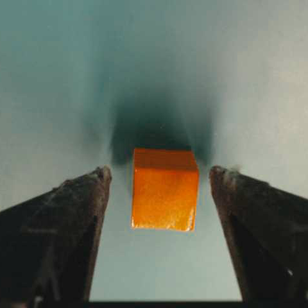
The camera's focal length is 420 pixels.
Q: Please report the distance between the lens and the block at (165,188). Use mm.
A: Roughly 156 mm from the viewpoint.
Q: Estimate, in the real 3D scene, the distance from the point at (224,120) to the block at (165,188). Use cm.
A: They're about 4.3 cm apart.
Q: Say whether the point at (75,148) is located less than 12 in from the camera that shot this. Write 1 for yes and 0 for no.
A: 1
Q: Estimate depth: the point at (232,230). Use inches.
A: Maybe 5.5 in.
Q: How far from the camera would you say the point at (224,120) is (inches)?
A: 7.0 in.
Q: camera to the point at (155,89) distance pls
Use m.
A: It's 0.171 m away.
